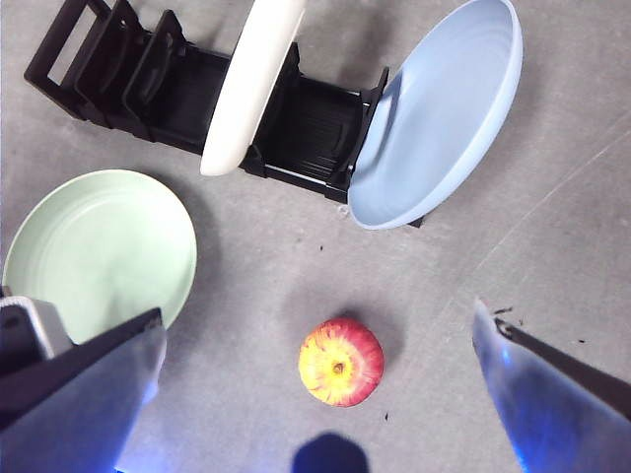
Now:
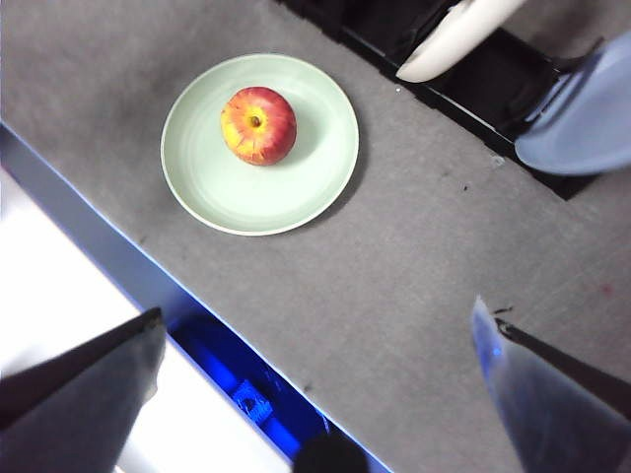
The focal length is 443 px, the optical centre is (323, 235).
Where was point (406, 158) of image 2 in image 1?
[256, 236]
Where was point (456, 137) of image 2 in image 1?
[298, 199]
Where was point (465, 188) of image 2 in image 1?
[321, 248]
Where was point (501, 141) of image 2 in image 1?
[337, 192]
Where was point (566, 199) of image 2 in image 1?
[418, 226]
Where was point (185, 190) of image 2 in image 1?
hidden
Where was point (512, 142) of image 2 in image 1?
[346, 192]
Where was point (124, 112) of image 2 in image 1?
out of view
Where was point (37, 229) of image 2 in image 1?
out of view
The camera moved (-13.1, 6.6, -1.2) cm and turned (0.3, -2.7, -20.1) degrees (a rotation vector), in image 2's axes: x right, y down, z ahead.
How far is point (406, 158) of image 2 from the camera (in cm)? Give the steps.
In image 1: (256, 236)
Lens distortion: small
With the camera's turn undone = (256, 236) rotated by (-0.3, 2.7, 20.1) degrees = (280, 219)
Parallax in x = 280 - 406 = -126 px
Pixels from centre = 280 - 323 = -43 px
Depth = (focal length * move right - pixels from centre * move ahead) / parallax = (443 * (-13.1) - (-43) * (-1.2)) / (-126) = (-5803.3 - 51.6) / (-126) = -5854.9 / (-126) = 46.5 cm
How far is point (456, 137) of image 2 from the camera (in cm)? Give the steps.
In image 1: (298, 199)
Lens distortion: small
With the camera's turn undone = (298, 199) rotated by (-0.3, 2.7, 20.1) degrees = (332, 199)
Parallax in x = 332 - 456 = -124 px
Pixels from centre = 332 - 323 = 9 px
Depth = (focal length * move right - pixels from centre * move ahead) / parallax = (443 * (-13.1) - 9 * (-1.2)) / (-124) = (-5803.3 - (-10.8)) / (-124) = -5792.5 / (-124) = 46.7 cm
